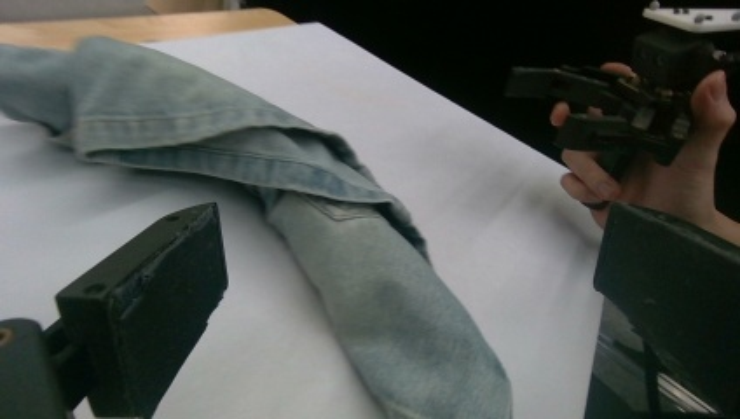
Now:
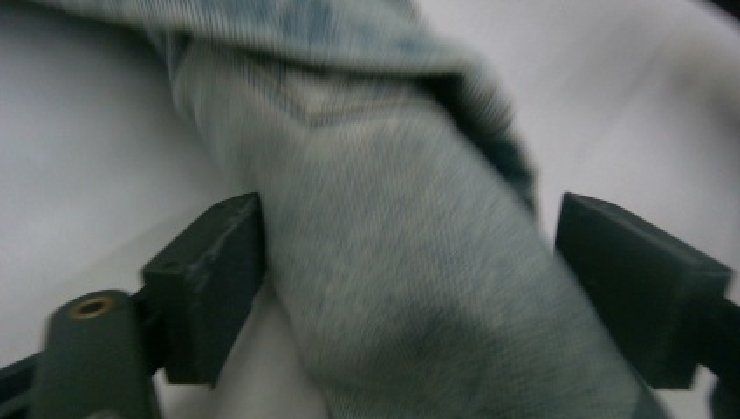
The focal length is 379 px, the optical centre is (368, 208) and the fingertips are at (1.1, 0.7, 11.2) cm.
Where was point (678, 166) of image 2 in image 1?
[527, 246]
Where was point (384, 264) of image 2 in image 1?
[365, 270]
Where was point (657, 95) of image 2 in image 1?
[516, 210]
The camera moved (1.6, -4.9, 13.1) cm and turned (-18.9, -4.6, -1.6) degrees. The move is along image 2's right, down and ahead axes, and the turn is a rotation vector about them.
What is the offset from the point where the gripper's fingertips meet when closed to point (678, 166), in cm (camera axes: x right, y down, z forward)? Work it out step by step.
Same point in image 1: (527, 246)
Lens distortion: small
With the camera's turn undone = (527, 246) rotated by (18.9, 4.6, 1.6) degrees = (569, 123)
Shift in x = 569 - 678 = -109 px
Pixels from centre = 569 - 368 = 201 px
Depth = (focal length * move right - pixels from centre * move ahead) / shift = (379 * 1.6 - 201 * 13.1) / (-109) = (606.4 - 2633.1) / (-109) = -2026.7 / (-109) = 18.6 cm
Right of the camera: about 15.4 cm
Down from the camera: about -2.1 cm
From the fingertips = (right, down, depth) - fingertips = (15.4, -2.1, 18.6) - (1.1, 0.7, 11.2) = (14.3, -2.8, 7.4) cm
If I closed now, would that point be between the fingertips? no
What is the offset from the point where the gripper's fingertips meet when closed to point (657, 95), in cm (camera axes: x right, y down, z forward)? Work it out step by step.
Same point in image 1: (516, 210)
Lens distortion: small
With the camera's turn undone = (516, 210) rotated by (18.9, 4.6, 1.6) degrees = (563, 83)
Shift in x = 563 - 657 = -94 px
Pixels from centre = 563 - 368 = 195 px
Depth = (focal length * move right - pixels from centre * move ahead) / shift = (379 * 1.6 - 195 * 13.1) / (-94) = (606.4 - 2554.5) / (-94) = -1948.1 / (-94) = 20.7 cm
Right of the camera: about 16.0 cm
Down from the camera: about -6.2 cm
From the fingertips = (right, down, depth) - fingertips = (16.0, -6.2, 20.7) - (1.1, 0.7, 11.2) = (14.9, -6.9, 9.5) cm
If I closed now, would that point be between the fingertips? no
